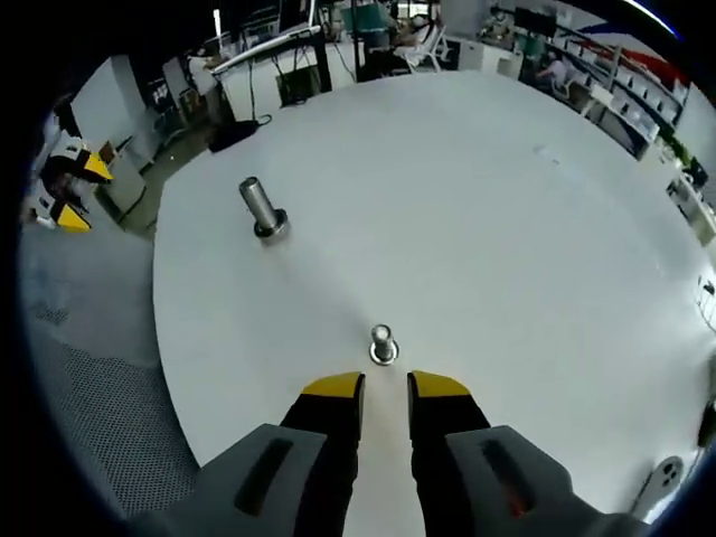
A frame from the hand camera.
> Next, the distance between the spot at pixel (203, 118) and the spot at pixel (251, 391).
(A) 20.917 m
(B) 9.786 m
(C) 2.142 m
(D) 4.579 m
D
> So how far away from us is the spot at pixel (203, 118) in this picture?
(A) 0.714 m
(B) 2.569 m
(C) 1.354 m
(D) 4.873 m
B
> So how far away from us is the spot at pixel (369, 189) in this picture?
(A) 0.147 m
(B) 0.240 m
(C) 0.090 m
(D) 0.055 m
B
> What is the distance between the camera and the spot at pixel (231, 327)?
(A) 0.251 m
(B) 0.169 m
B
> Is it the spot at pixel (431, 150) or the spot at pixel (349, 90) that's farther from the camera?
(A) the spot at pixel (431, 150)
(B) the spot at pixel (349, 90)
B
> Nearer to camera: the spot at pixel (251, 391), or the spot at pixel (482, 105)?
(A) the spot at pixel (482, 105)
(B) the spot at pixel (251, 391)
B
